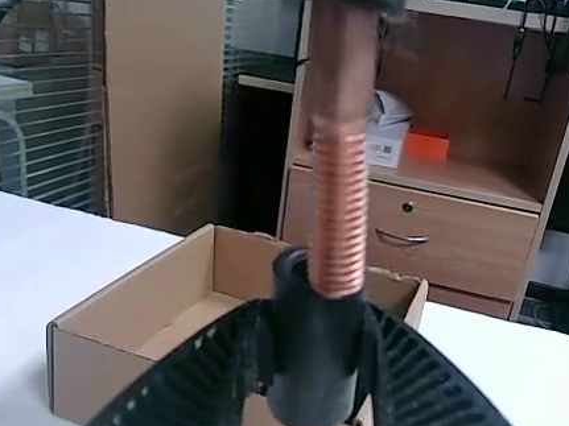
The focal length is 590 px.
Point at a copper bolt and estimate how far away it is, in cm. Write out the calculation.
Location: (342, 37)
Endpoints: (329, 297), (345, 5)
Size in pixels = √((345 − 329)² + (297 − 5)²) = 292 px
Physical size ≈ 5.6 cm
Depth = focal length × physical size / size in pixels = 590 × 5.6 / 292 = 11.3 cm
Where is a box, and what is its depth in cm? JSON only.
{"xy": [210, 286], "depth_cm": 41.3}
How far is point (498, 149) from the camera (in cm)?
143.1
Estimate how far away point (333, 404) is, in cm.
12.8
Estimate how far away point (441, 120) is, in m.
1.452
